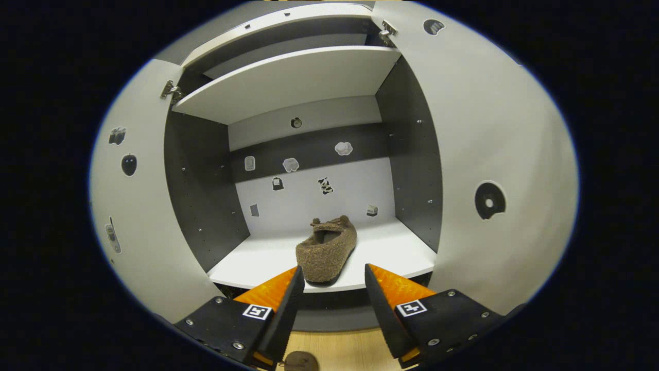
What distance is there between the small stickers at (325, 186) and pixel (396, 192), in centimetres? Straight line: 21.9 cm.
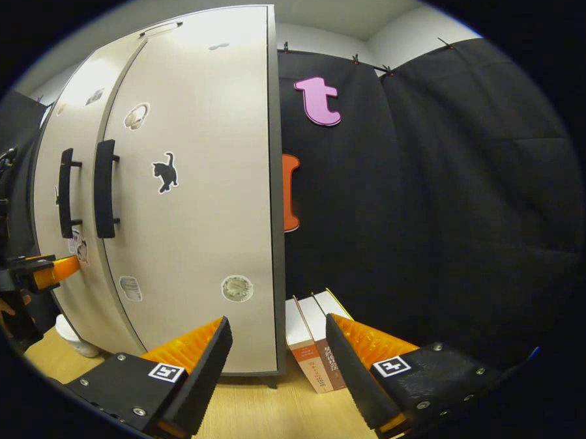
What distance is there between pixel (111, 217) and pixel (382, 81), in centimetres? Straight line: 137.3 cm.
